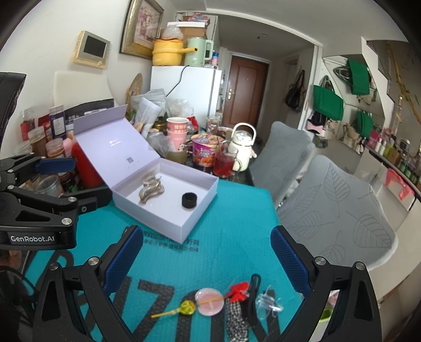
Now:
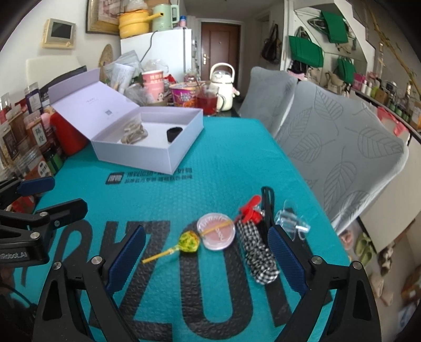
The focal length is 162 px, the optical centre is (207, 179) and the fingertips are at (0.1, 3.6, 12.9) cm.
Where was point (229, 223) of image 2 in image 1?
[220, 298]
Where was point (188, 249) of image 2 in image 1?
[185, 312]
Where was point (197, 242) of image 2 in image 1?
[193, 309]
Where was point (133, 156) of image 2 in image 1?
[149, 218]
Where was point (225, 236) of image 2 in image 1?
[215, 307]
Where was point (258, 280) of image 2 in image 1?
[231, 341]
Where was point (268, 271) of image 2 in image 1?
[239, 337]
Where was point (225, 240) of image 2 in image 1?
[214, 309]
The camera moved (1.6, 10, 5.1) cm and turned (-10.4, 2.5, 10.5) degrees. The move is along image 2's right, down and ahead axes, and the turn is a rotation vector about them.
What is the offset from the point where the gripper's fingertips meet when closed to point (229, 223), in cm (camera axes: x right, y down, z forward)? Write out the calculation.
Same point in image 1: (220, 298)
Lens distortion: too large to triangulate
Depth ≈ 21.9 cm
Right of the camera ≈ 3.1 cm
Down from the camera ≈ 6.2 cm
From the fingertips = (right, down, depth) − fingertips = (3.1, 6.2, 21.9) − (0.1, 3.6, 12.9) = (3.0, 2.6, 9.0) cm
Would the fingertips close on that exact spot? no
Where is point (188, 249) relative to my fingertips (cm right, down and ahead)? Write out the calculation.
Same point in image 1: (185, 312)
Lens distortion: too large to triangulate
Depth ≈ 18.5 cm
Right of the camera ≈ -2.3 cm
Down from the camera ≈ 8.6 cm
From the fingertips = (right, down, depth) − fingertips = (-2.3, 8.6, 18.5) − (0.1, 3.6, 12.9) = (-2.4, 5.0, 5.6) cm
Would the fingertips close on that exact spot? no
